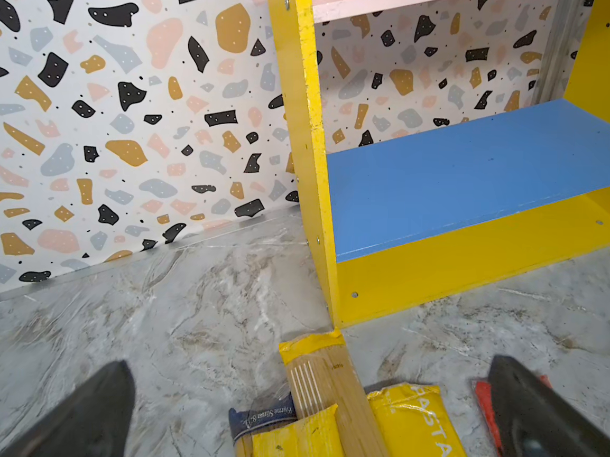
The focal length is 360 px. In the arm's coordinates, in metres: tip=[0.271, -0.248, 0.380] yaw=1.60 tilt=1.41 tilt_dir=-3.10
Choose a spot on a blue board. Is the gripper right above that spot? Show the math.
Blue board: at (417, 186)
Where the gripper would land: below the image
Gap right in the image: about 0.132 m
Gap up in the image: about 0.350 m
Image right, in the arm's axes = (cos(yaw), sin(yaw)) = (cos(1.60), sin(1.60)) = (-0.029, 1.000)
Image up, in the arm's axes = (-sin(yaw), cos(yaw)) = (-1.000, -0.029)
Move = gap right * image right + gap up * image up = 0.132 * (-0.029, 1.000) + 0.350 * (-1.000, -0.029) = (-0.354, 0.122) m
Target = tip + move = (0.271, -0.248) + (-0.354, 0.122) = (-0.083, -0.126) m
Length of the move = sqrt((-0.354)^2 + 0.122^2) = 0.374 m
Lined up (within 0.02 m)? 0.374 >= 0.02, so no
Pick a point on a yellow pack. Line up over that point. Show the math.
Yellow pack: at (424, 444)
Where the gripper would land: below the image
Gap right in the image: about 0.091 m
Gap up in the image: about 0.105 m
Image right, in the arm's axes = (cos(yaw), sin(yaw)) = (cos(1.60), sin(1.60)) = (-0.029, 1.000)
Image up, in the arm's axes = (-sin(yaw), cos(yaw)) = (-1.000, -0.029)
Move = gap right * image right + gap up * image up = 0.091 * (-0.029, 1.000) + 0.105 * (-1.000, -0.029) = (-0.108, 0.088) m
Target = tip + move = (0.271, -0.248) + (-0.108, 0.088) = (0.163, -0.160) m
Length of the move = sqrt((-0.108)^2 + 0.088^2) = 0.139 m
Already lined up (within 0.02 m)? 0.139 >= 0.02, so no
